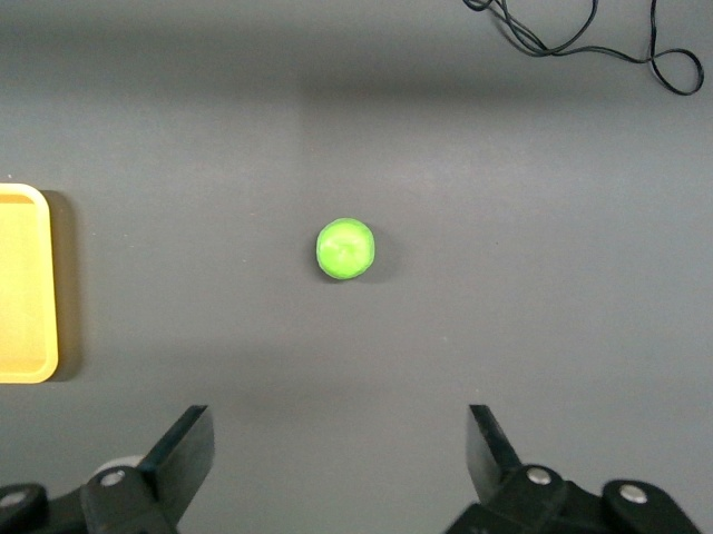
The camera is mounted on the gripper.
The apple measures 6.9 cm across.
